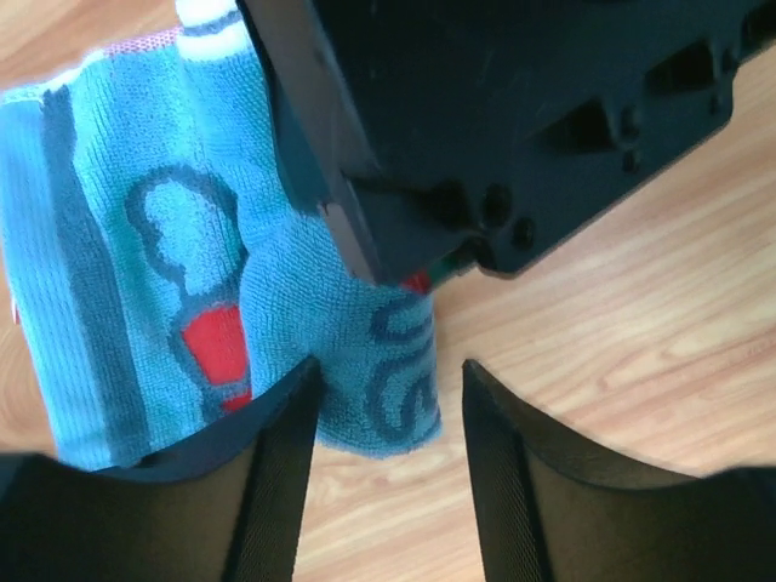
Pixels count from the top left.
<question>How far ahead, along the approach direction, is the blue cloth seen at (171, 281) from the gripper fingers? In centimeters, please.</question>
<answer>1.6 cm.</answer>
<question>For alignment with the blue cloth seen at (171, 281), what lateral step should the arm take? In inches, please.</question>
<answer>Left 2.7 in.</answer>
